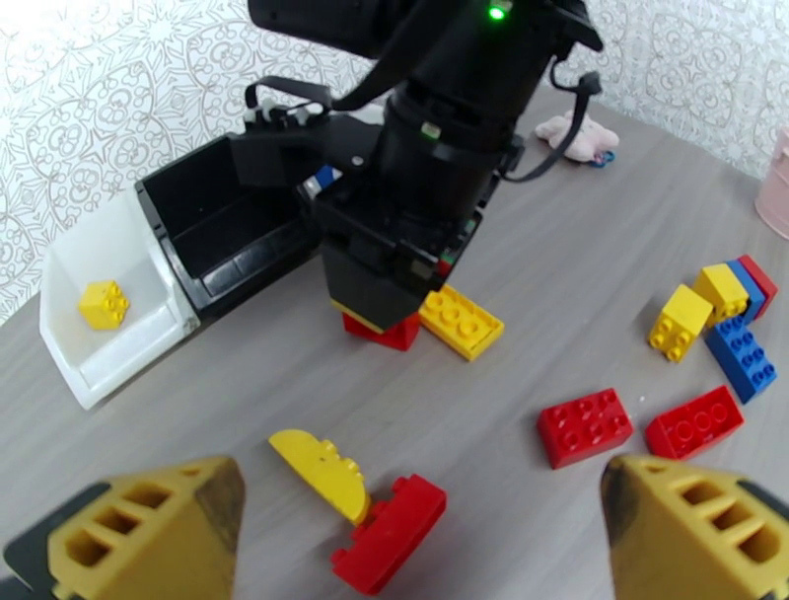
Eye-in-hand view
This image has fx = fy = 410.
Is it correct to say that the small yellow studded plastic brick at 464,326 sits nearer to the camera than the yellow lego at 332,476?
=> no
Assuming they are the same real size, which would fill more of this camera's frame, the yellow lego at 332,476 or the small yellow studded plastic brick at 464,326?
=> the yellow lego
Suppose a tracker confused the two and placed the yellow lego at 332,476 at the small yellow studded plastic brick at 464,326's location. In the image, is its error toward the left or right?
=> right
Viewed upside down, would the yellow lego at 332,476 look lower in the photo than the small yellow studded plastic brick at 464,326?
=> no
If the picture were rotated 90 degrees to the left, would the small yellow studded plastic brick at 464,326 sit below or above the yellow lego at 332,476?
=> above
